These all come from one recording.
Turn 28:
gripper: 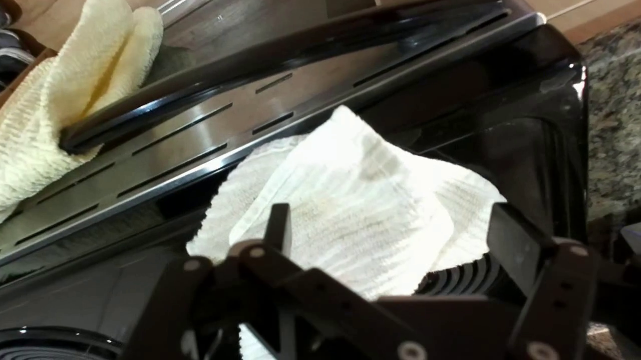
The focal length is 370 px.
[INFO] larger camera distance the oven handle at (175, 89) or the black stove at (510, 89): oven handle
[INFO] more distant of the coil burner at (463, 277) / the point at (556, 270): coil burner at (463, 277)
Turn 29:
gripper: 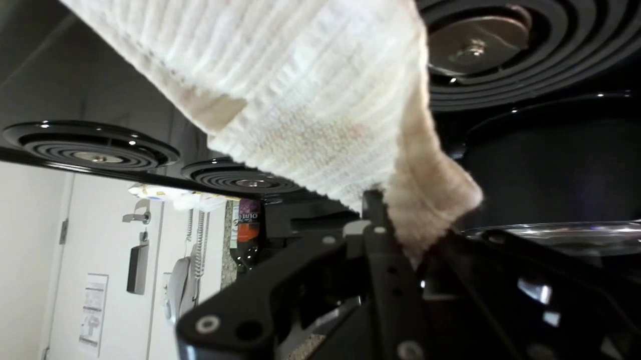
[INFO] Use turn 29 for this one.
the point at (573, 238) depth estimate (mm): 290
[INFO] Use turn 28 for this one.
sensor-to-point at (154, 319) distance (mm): 87
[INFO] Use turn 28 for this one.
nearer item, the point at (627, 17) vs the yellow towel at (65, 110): point at (627, 17)
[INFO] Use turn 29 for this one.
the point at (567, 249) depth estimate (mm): 316
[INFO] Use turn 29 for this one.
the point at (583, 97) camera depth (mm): 278
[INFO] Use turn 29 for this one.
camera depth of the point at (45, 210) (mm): 2235
